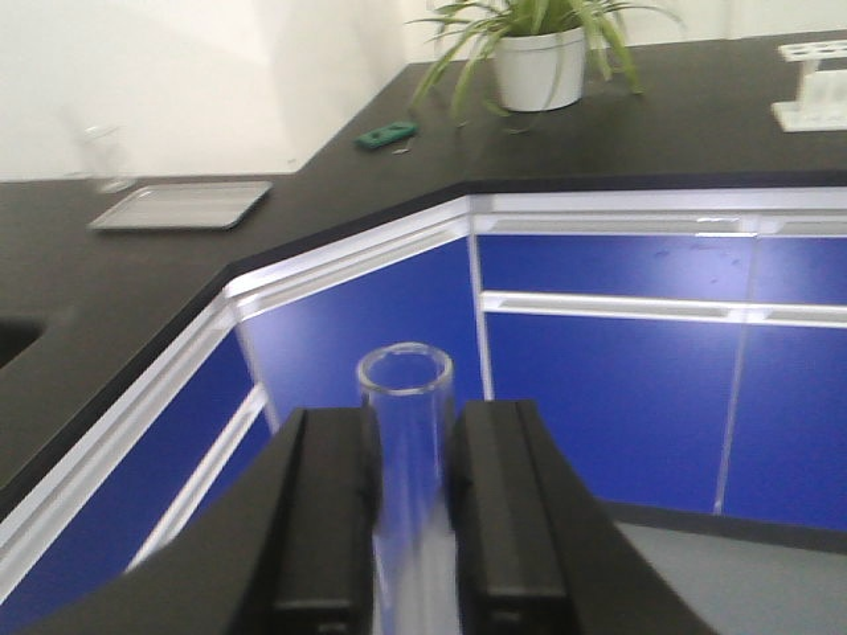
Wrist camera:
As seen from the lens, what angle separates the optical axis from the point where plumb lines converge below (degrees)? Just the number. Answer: 56
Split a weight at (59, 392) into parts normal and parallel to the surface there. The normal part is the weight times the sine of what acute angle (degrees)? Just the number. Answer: 90
